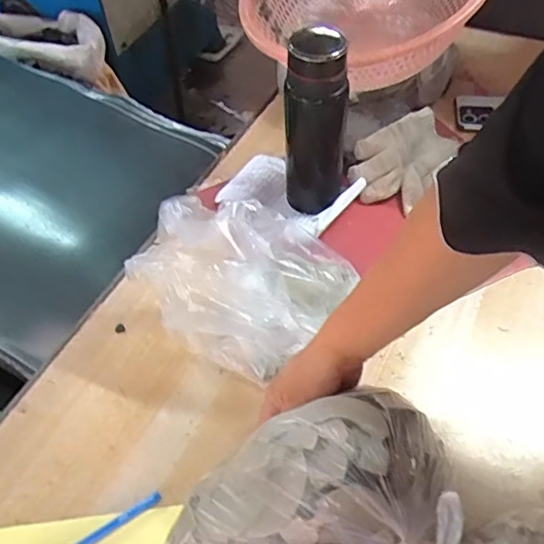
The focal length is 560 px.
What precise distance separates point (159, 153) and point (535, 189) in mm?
1021

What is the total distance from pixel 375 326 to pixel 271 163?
0.41 metres

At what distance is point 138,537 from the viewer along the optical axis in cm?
50.6

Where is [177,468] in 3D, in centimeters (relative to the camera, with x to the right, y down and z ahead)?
(-9.4, 19.6, 55.1)

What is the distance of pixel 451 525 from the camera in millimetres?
393

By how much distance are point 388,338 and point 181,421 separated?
0.24 metres

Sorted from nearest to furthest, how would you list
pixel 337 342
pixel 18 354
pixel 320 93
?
pixel 337 342 → pixel 320 93 → pixel 18 354

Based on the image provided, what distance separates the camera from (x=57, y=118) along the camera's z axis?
1.33 meters

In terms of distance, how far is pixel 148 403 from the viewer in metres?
0.60

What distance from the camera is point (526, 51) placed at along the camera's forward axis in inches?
39.84

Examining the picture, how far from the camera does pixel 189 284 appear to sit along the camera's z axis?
0.55m

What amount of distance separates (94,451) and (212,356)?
156 mm

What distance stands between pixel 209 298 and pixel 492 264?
25.8 centimetres

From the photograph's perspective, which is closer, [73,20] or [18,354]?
[18,354]

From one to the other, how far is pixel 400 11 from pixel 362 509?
738 millimetres

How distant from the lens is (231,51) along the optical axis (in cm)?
272.7

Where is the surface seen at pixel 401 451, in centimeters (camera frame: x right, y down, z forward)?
(10.1, 13.9, 42.7)

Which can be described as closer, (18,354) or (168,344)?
(168,344)

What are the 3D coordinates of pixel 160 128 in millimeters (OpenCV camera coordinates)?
(-251, -320, 1294)

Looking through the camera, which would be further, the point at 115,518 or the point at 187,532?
the point at 115,518

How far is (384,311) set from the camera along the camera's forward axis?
0.48 meters

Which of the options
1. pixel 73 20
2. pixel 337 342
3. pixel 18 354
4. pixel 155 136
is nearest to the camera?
pixel 337 342

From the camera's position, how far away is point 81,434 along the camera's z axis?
586 millimetres
